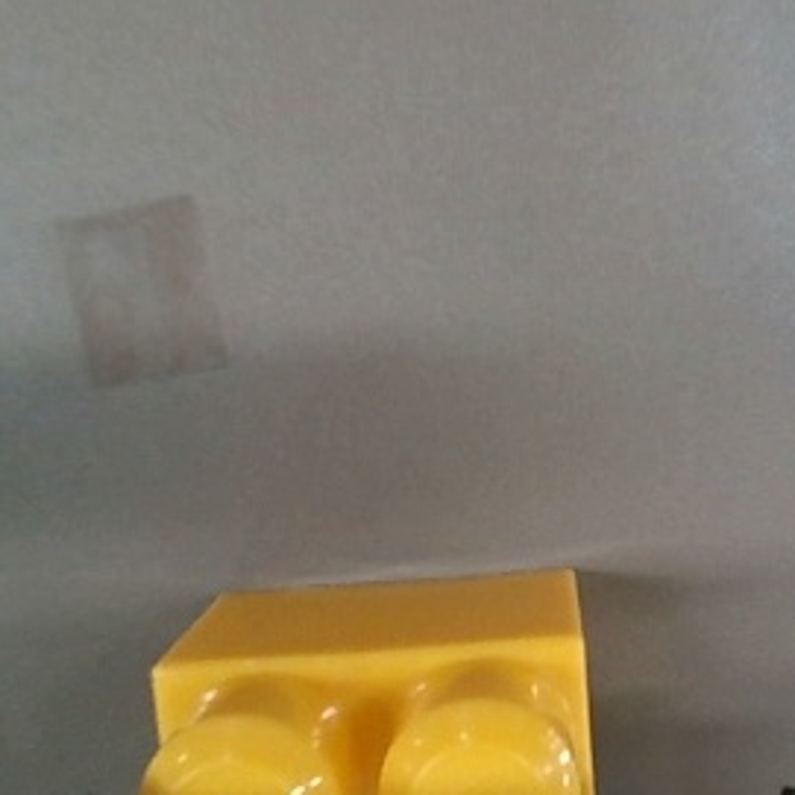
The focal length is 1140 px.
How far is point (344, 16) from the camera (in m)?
0.187
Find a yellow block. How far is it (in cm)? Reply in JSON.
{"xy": [379, 734], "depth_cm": 16.0}
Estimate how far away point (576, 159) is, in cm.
19.0
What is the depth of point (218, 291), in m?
0.191
